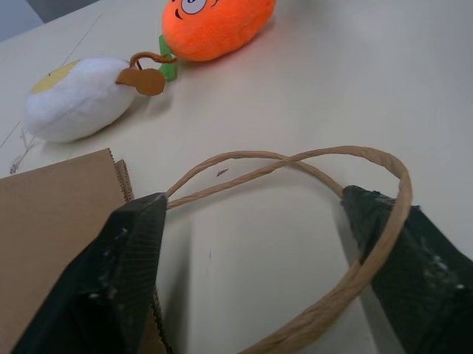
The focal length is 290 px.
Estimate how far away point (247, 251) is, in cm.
12.1
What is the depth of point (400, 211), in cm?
6.8
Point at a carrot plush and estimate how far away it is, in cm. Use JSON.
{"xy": [202, 29], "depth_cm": 21.0}
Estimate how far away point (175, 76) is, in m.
0.24
